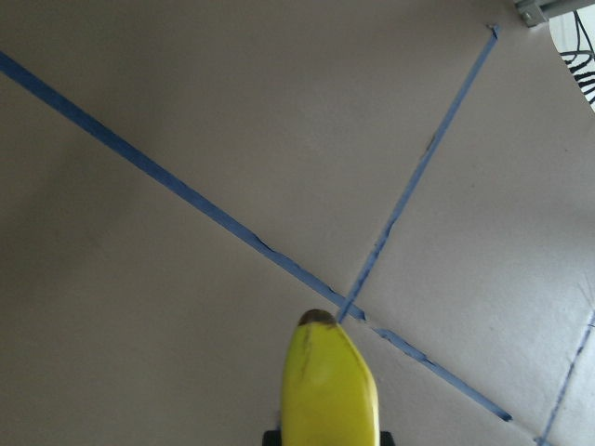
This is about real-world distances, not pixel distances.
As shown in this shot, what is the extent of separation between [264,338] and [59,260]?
16.7 centimetres

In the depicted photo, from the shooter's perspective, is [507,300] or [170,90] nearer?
[170,90]

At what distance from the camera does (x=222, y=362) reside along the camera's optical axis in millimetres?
346

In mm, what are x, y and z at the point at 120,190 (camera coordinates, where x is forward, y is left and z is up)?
(298, 122, 24)

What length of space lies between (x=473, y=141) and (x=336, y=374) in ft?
1.30

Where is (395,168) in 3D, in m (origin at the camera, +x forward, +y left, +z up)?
(0.414, -0.093, 0.054)

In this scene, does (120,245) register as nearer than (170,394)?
Yes

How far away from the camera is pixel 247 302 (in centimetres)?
35.2

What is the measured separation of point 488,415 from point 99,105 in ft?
1.73

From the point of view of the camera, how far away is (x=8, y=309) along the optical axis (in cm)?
27.2

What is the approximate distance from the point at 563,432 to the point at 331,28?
2.044 ft

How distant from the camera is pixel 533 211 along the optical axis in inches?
20.64

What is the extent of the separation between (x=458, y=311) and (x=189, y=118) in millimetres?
348

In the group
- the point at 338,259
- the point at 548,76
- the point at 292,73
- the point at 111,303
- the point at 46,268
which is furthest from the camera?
the point at 548,76

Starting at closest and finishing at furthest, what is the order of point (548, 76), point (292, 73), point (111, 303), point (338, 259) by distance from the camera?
point (111, 303) → point (292, 73) → point (338, 259) → point (548, 76)

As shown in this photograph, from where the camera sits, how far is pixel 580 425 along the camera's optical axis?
2.054 feet

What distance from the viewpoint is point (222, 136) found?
0.33 m

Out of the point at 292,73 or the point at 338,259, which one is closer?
the point at 292,73

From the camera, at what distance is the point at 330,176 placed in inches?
14.93

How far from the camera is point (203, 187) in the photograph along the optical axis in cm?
32.6

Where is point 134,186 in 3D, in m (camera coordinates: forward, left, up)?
(0.302, 0.114, 0.027)

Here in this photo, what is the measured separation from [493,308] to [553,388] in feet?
0.62

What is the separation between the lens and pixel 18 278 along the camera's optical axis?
0.27 meters
